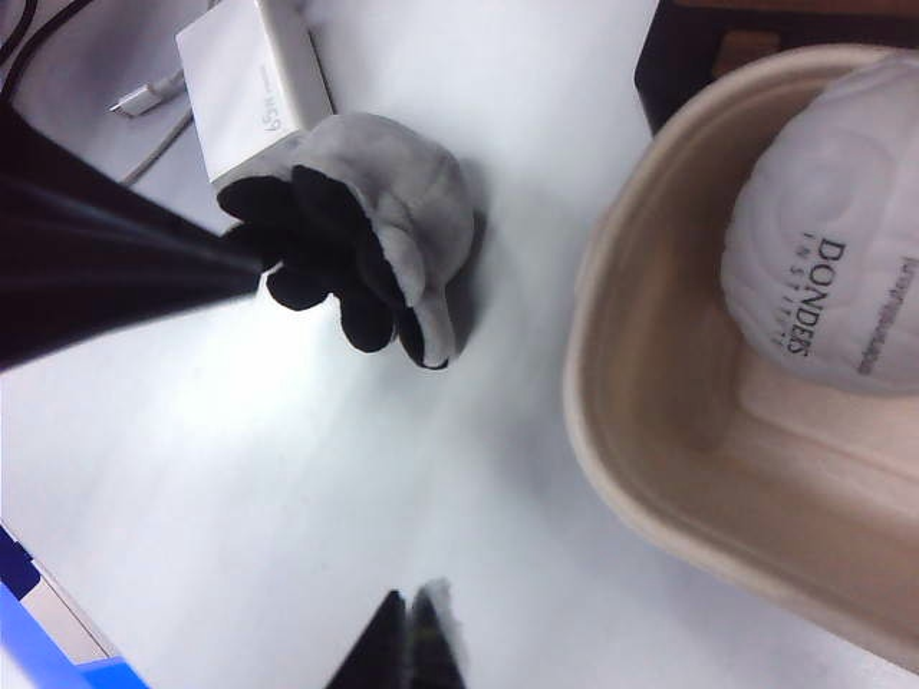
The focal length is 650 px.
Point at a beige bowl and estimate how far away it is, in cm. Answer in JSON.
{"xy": [777, 480], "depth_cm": 17.4}
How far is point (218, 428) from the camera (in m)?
0.260
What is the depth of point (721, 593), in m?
0.181
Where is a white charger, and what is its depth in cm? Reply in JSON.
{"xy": [253, 75], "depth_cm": 23.4}
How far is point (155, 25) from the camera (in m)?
0.305
